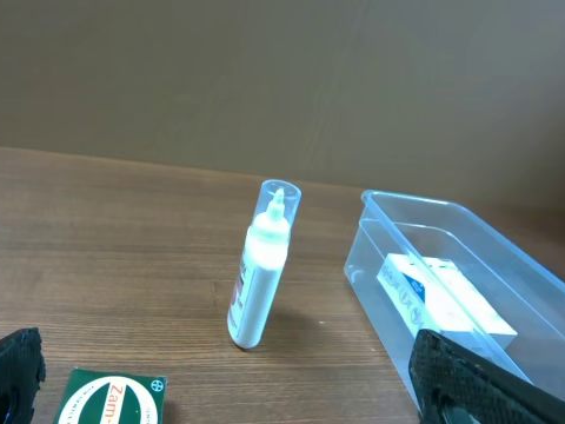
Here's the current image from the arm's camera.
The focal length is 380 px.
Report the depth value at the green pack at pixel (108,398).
22.7 cm
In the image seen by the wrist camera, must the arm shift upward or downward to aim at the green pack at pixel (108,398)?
Down
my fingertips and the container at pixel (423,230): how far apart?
38.9 cm
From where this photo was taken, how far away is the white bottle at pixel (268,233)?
27.5 cm
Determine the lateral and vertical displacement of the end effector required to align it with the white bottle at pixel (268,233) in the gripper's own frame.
Right by 2.9 cm, down by 6.2 cm
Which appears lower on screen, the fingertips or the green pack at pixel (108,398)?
The green pack at pixel (108,398)
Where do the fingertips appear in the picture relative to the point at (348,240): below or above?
Below
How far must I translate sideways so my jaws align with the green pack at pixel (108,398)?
Left by 7.1 cm
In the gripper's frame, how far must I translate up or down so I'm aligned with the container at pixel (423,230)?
Down by 13.0 cm
